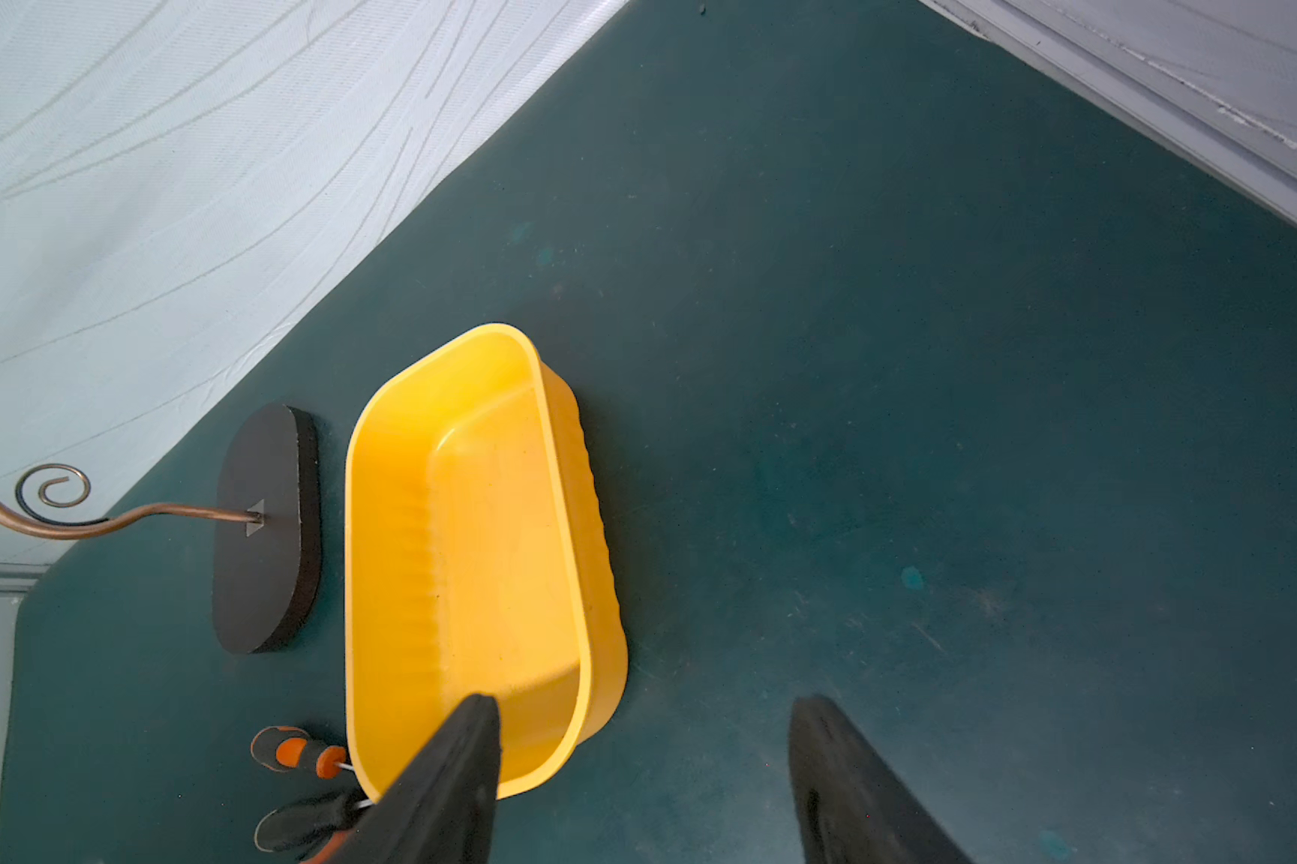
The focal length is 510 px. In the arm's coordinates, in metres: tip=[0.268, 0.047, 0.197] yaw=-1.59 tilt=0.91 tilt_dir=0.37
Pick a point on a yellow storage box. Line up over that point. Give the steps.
Yellow storage box: pixel (480, 576)
Where the gripper would land: (788, 676)
Offset right in the image ≈ -0.202 m
Offset up in the image ≈ 0.054 m
Image right, in the arm's axes = (cos(yaw), sin(yaw)) = (cos(-1.59), sin(-1.59)) = (-0.019, -1.000)
Image up, in the arm's axes = (-sin(yaw), cos(yaw)) = (1.000, -0.019)
Move = offset right · image right + offset up · image up = -0.202 · (-0.019, -1.000) + 0.054 · (1.000, -0.019) = (0.058, 0.201) m
New position = tip + move = (0.268, 0.047) + (0.058, 0.201) = (0.326, 0.248) m
Distance to move = √(0.058² + 0.201²) = 0.209 m
Lined up to begin with (within 0.02 m)? 0.209 ≥ 0.02, so no
